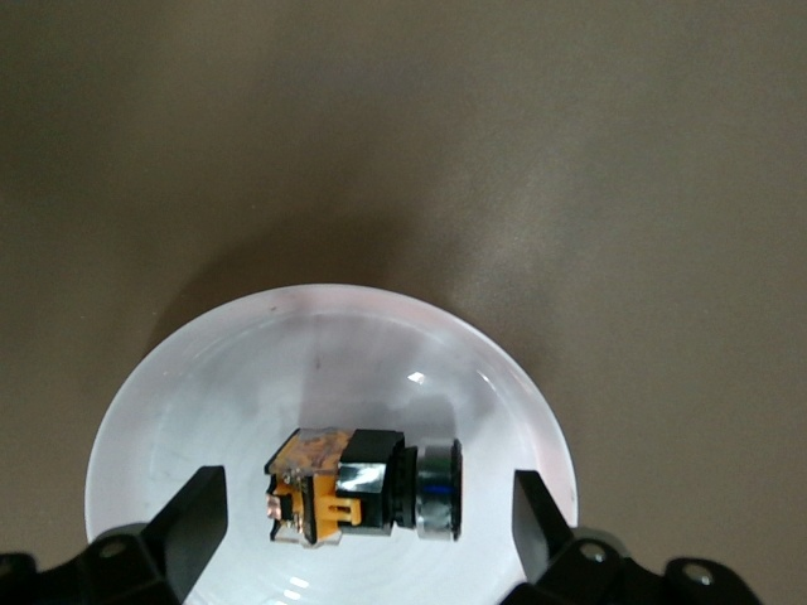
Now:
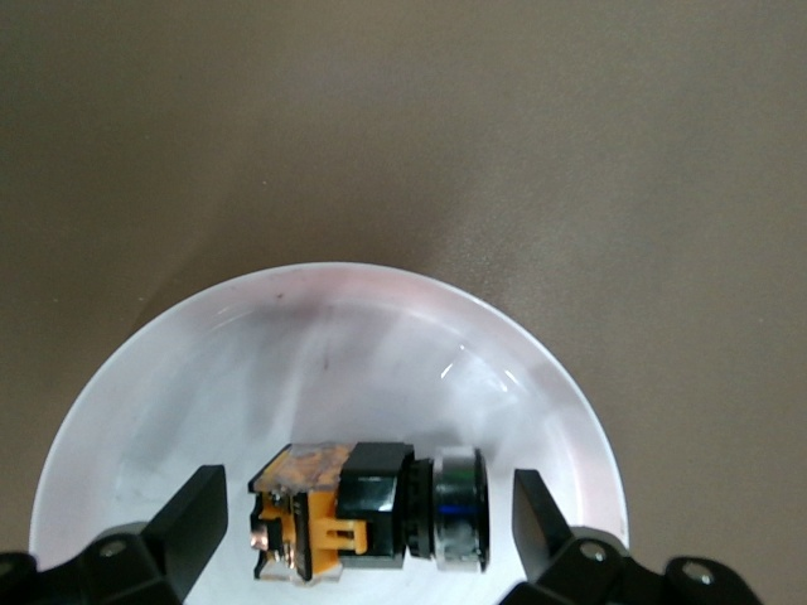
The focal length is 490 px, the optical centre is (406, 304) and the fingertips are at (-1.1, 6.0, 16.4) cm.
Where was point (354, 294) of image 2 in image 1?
[339, 306]
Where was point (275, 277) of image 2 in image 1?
[268, 296]
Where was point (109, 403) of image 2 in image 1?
[137, 405]
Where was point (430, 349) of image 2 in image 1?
[408, 349]
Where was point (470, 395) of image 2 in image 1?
[444, 386]
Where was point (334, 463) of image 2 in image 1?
[336, 449]
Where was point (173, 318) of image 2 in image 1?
[184, 333]
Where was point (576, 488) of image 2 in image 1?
[537, 463]
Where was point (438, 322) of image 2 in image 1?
[414, 327]
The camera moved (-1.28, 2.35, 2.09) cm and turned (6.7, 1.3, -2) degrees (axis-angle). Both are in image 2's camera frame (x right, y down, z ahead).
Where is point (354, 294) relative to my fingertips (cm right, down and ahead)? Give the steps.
Same point in image 1: (339, 306)
Lens distortion: small
Without the rotation = (339, 306) rotated by (-6.7, -1.3, 2) degrees = (326, 361)
Disparity in y = 361 - 294 = 67 px
Pixels from centre = 361 - 304 = 57 px
Depth = (focal length * move down - pixels from centre * move ahead) / disparity = (490 * 2.35 - 57 * 2.09) / 67 = (1151.5 - 119.13) / 67 = 1032.37 / 67 = 15.4 cm
Right of the camera = (x - centre x) * depth / focal length = (354 - 406) * 15.4 / 490 = -1.6 cm
Down from the camera = (y - centre y) * depth / focal length = (294 - 304) * 15.4 / 490 = -0.3 cm
From the fingertips = (right, down, depth) - fingertips = (-1.6, -0.3, 15.4) - (-1.1, 6.0, 16.4) = (-0.5, -6.3, -1.0) cm
If I closed now, would that point be between the fingertips? no
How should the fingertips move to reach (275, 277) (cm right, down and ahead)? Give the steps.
Same point in image 1: (268, 296)
Lens distortion: small
Without the rotation = (268, 296) rotated by (-6.7, -1.3, 2) degrees = (255, 349)
Disparity in y = 349 - 277 = 72 px
Pixels from centre = 349 - 304 = 45 px
Depth = (focal length * move down - pixels from centre * move ahead) / disparity = (490 * 2.35 - 45 * 2.09) / 72 = (1151.5 - 94.05) / 72 = 1057.45 / 72 = 14.7 cm
Right of the camera = (x - centre x) * depth / focal length = (275 - 406) * 14.7 / 490 = -3.9 cm
Down from the camera = (y - centre y) * depth / focal length = (277 - 304) * 14.7 / 490 = -0.8 cm
From the fingertips = (right, down, depth) - fingertips = (-3.9, -0.8, 14.7) - (-1.1, 6.0, 16.4) = (-2.8, -6.8, -1.7) cm
If I closed now, would that point be between the fingertips? no
